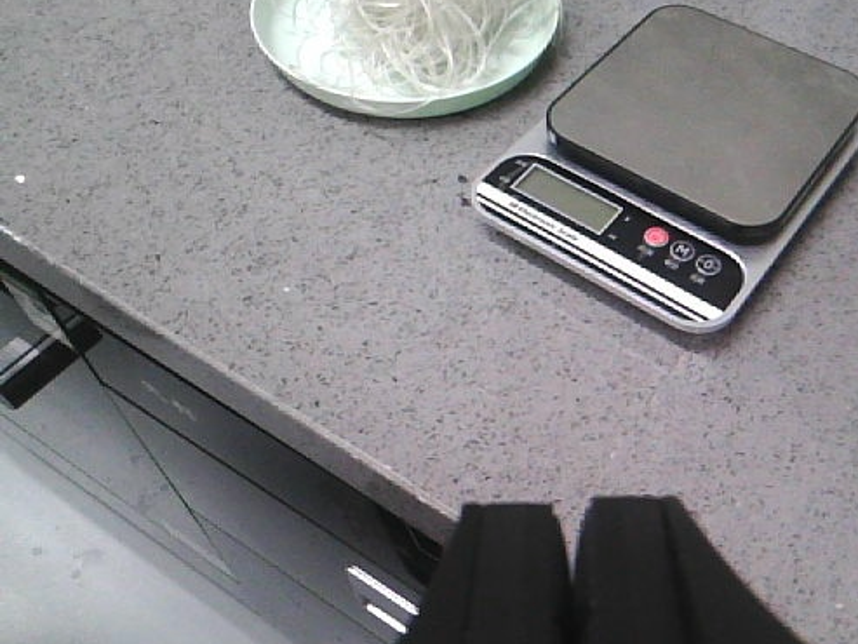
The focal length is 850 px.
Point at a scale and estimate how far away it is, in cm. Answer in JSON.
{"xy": [667, 178], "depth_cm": 42.1}
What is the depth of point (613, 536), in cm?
10.8
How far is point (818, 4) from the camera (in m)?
0.582
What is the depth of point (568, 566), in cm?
11.1
